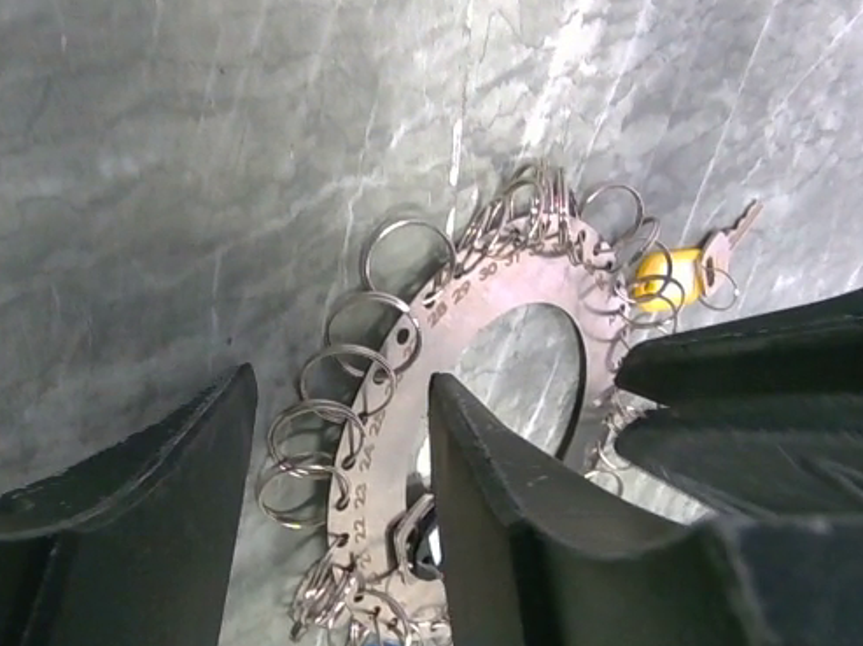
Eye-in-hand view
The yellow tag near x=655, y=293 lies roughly 6 in from the fingertips.
